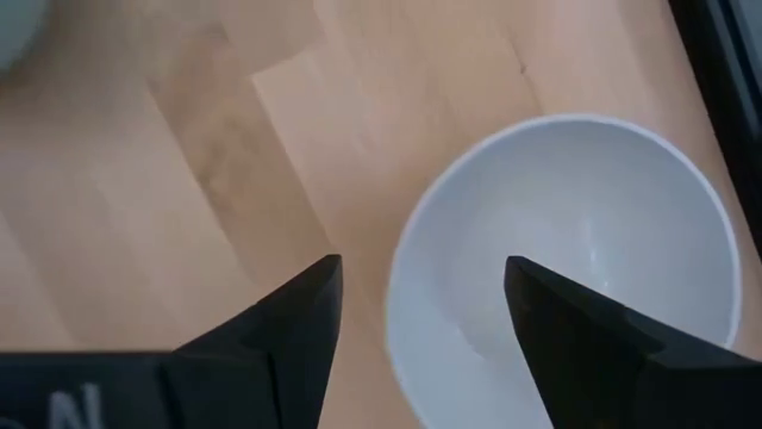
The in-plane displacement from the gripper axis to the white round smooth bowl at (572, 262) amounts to 4.2 inches right and 2.1 inches down.
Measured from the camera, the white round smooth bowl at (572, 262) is 9.2 inches away.
